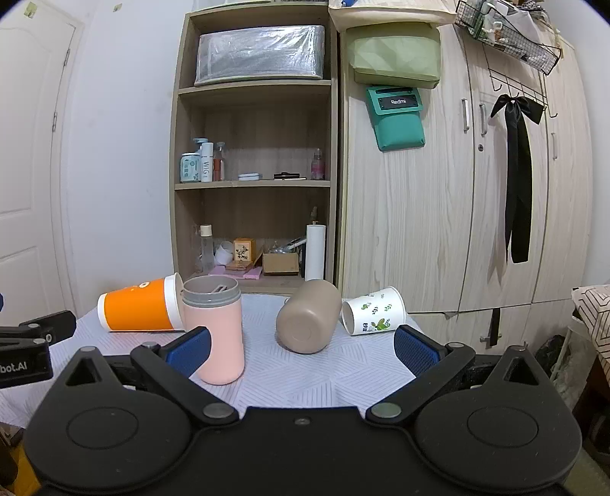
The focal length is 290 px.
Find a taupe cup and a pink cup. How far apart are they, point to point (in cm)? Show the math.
Taupe cup: at (305, 322), depth ≈ 34.0 cm
Pink cup: at (210, 298), depth ≈ 25.4 cm
Offset across the image ≈ 9.8 cm
Depth offset = 34.0 − 25.4 = 8.6 cm
Straight-line distance = √(offset across the image² + depth offset²) = √(9.8² + 8.6²) = 13.0 cm
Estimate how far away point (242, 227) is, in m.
1.056
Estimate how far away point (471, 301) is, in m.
0.776
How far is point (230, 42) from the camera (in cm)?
62.5
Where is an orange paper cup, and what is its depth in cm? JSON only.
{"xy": [149, 305], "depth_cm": 35.3}
